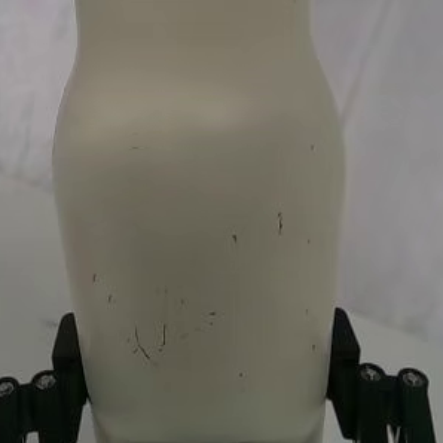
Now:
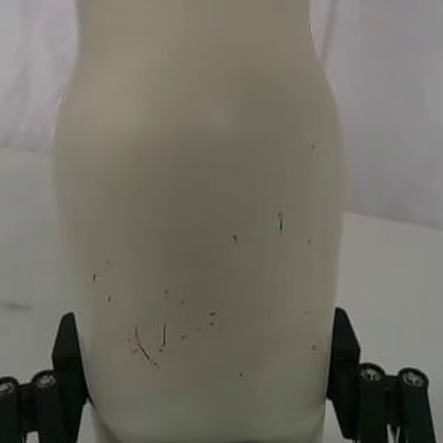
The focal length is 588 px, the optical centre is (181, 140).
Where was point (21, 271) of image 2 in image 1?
[60, 298]
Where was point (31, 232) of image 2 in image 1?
[67, 268]
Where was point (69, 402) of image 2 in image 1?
on the gripper
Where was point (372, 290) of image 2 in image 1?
hidden
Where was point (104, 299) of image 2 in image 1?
on the gripper
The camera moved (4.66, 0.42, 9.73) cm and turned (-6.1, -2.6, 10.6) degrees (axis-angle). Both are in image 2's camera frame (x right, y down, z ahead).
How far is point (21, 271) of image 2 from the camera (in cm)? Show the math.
Match in image 1: (60, 298)
Lens distortion: small
With the camera's turn undone = (60, 298) rotated by (6.1, 2.6, -10.6) degrees = (114, 248)
Disparity in x = 114 - 21 = 93 px
Pixels from centre = 114 - 181 = -67 px
Depth = (focal length * move right - pixels from centre * move ahead) / disparity = (588 * 4.66 - (-67) * 9.73) / 93 = (2740.08 - (-651.91)) / 93 = 3391.99 / 93 = 36.5 cm
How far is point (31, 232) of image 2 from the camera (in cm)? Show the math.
Match in image 1: (67, 268)
Lens distortion: small
With the camera's turn undone = (67, 268) rotated by (6.1, 2.6, -10.6) degrees = (115, 219)
Disparity in x = 115 - 31 = 84 px
Pixels from centre = 115 - 181 = -66 px
Depth = (focal length * move right - pixels from centre * move ahead) / disparity = (588 * 4.66 - (-66) * 9.73) / 84 = (2740.08 - (-642.18)) / 84 = 3382.26 / 84 = 40.3 cm
